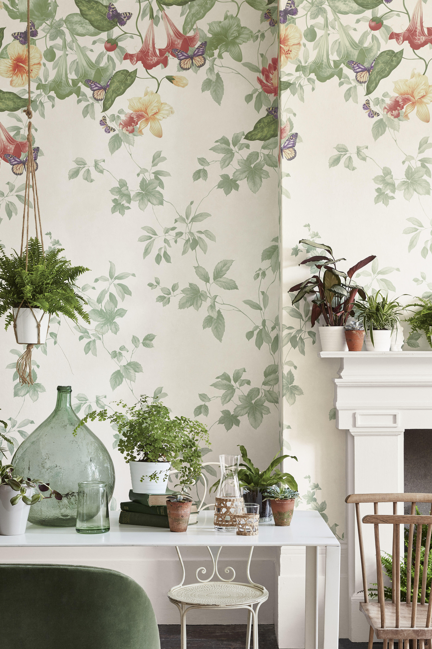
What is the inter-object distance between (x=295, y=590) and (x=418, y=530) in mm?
1241

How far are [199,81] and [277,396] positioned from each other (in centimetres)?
156

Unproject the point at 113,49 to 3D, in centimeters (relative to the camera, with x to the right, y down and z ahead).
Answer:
(-49, -132, 384)

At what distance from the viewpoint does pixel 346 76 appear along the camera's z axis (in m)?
3.56

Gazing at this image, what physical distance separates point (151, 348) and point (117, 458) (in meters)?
0.55

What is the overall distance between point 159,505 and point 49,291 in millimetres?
1011

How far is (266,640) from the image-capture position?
3.45 metres

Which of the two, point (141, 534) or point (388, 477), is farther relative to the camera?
point (388, 477)

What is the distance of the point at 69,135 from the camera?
383 cm

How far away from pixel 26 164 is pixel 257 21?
1310 mm

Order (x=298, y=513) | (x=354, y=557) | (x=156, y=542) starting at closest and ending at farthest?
(x=156, y=542), (x=298, y=513), (x=354, y=557)

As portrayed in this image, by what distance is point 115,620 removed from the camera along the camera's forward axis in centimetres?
180

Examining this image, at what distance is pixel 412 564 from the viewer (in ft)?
9.52

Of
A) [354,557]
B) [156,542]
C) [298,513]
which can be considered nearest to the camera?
[156,542]

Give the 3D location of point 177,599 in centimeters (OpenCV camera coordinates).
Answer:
(-13, 95, 270)

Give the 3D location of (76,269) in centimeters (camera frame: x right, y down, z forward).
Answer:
(-54, -21, 307)

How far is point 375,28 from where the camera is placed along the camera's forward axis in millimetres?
3562

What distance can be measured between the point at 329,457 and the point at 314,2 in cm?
204

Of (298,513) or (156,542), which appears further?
(298,513)

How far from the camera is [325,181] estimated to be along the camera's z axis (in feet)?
11.6

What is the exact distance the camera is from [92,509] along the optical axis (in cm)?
231

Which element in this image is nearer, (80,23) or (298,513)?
(298,513)

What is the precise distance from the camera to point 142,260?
382 centimetres
